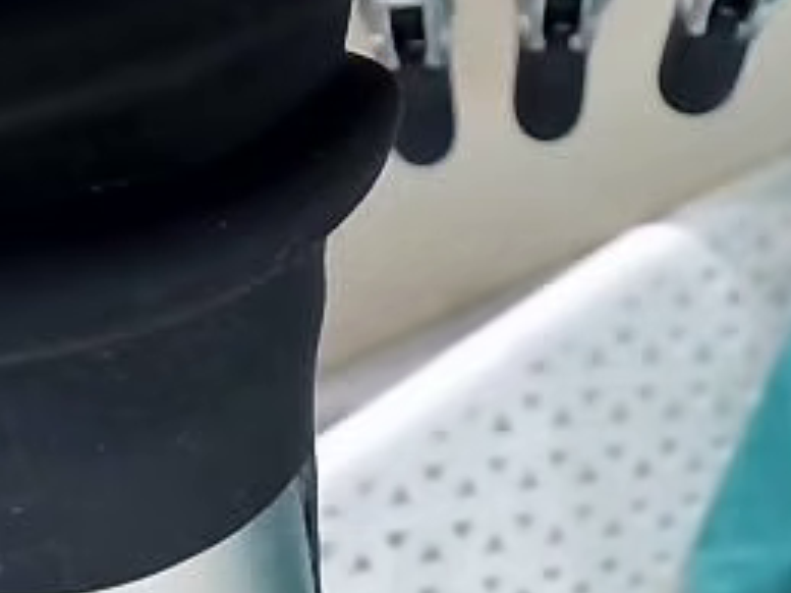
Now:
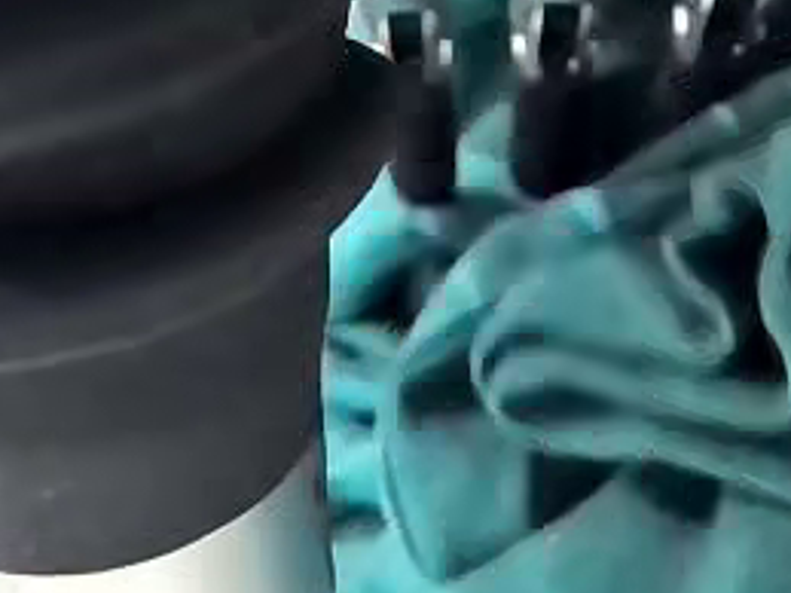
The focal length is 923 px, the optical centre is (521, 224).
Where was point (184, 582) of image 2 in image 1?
on the gripper
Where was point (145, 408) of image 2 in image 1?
on the gripper
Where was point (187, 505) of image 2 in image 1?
on the gripper
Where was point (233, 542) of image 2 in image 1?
on the gripper
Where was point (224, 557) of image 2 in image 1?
on the gripper
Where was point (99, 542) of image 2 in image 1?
on the gripper
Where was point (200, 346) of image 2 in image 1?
on the gripper
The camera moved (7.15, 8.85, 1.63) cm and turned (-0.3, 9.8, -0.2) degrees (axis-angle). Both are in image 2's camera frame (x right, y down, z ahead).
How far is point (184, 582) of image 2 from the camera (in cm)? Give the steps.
In image 1: it moves with the camera, so can't triangulate
Estimated depth ≈ 7.8 cm
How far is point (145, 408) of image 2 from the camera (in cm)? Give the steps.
In image 1: it moves with the camera, so can't triangulate
Estimated depth ≈ 6.7 cm
